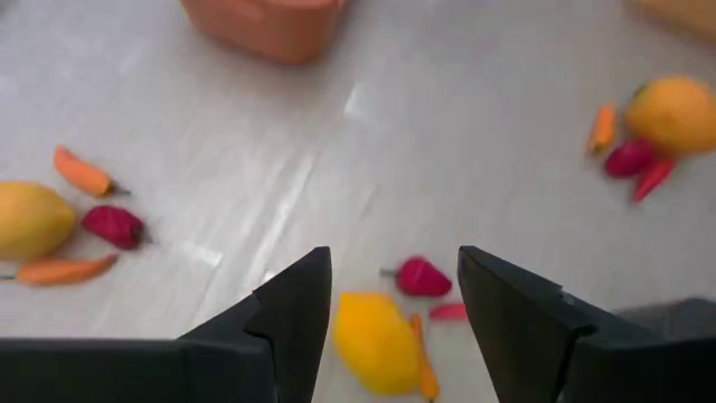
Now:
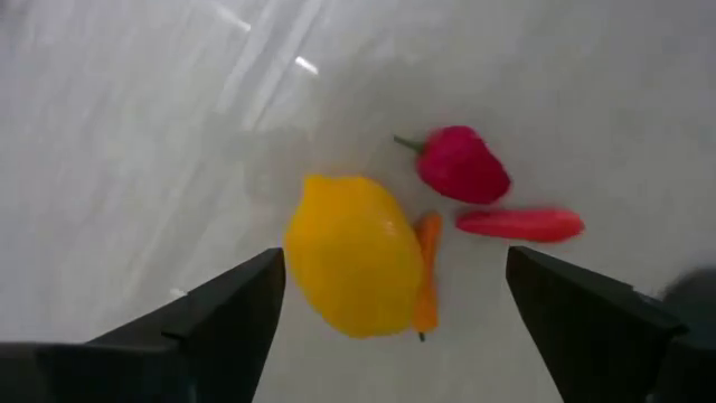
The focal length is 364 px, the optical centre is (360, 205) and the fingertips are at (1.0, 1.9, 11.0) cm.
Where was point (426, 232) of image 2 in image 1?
[416, 328]
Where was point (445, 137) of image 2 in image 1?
[410, 263]
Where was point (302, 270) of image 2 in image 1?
[346, 351]
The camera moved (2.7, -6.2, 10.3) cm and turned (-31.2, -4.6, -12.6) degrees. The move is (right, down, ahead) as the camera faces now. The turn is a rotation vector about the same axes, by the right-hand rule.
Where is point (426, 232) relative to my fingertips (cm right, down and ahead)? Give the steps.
Same point in image 1: (416, 328)
Lens distortion: small
With the camera's turn undone = (416, 328) rotated by (31.2, 4.6, 12.6) degrees = (438, 138)
Shift in y = 138 − 232 = -94 px
Pixels from centre = 138 − 205 = -67 px
Depth = (focal length × move down − pixels from centre × move ahead) ÷ shift = (364 × (-6.2) − (-67) × 10.3) ÷ (-94) = (-2256.8 − (-690.1)) ÷ (-94) = -1566.7 ÷ (-94) = 16.7 cm
Right of the camera = (x − centre x) × depth ÷ focal length = (426 − 360) × 16.7 ÷ 364 = 3.0 cm
Down from the camera = (y − centre y) × depth ÷ focal length = (232 − 205) × 16.7 ÷ 364 = 1.2 cm
Offset = (right, down, depth) − fingertips = (3.0, 1.2, 16.7) − (1.0, 1.9, 11.0) = (2.0, -0.7, 5.7) cm
If I closed now, would that point be between the fingertips? no
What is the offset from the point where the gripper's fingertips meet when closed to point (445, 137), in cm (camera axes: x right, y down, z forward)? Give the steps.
Same point in image 1: (410, 263)
Lens distortion: small
With the camera's turn undone = (410, 263) rotated by (31.2, 4.6, 12.6) degrees = (453, 72)
Shift in y = 72 − 137 = -65 px
Pixels from centre = 72 − 205 = -133 px
Depth = (focal length × move down − pixels from centre × move ahead) ÷ shift = (364 × (-6.2) − (-133) × 10.3) ÷ (-65) = (-2256.8 − (-1369.9)) ÷ (-65) = -886.9 ÷ (-65) = 13.6 cm
Right of the camera = (x − centre x) × depth ÷ focal length = (445 − 360) × 13.6 ÷ 364 = 3.2 cm
Down from the camera = (y − centre y) × depth ÷ focal length = (137 − 205) × 13.6 ÷ 364 = -2.5 cm
Offset = (right, down, depth) − fingertips = (3.2, -2.5, 13.6) − (1.0, 1.9, 11.0) = (2.2, -4.4, 2.6) cm
If I closed now, would that point be between the fingertips? no
